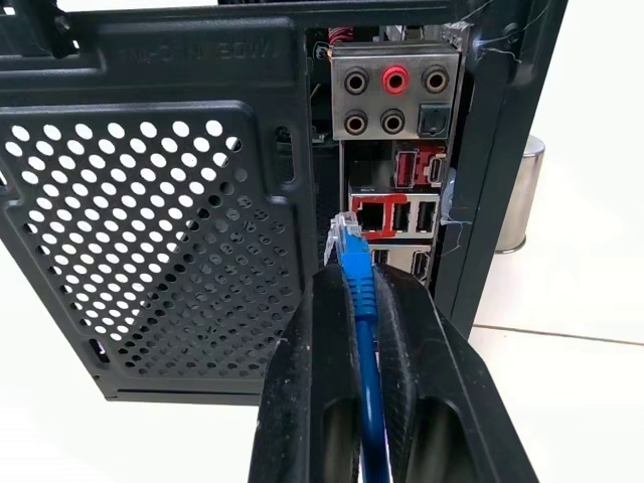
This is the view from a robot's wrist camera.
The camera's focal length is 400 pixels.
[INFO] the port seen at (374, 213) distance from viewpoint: 146 millimetres.
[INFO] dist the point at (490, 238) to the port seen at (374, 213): 44 millimetres.
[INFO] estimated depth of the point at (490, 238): 146 millimetres.
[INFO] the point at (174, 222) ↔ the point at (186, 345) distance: 73 millimetres.
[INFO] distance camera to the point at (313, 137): 139 millimetres.
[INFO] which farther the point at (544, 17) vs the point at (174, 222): The point at (174, 222).
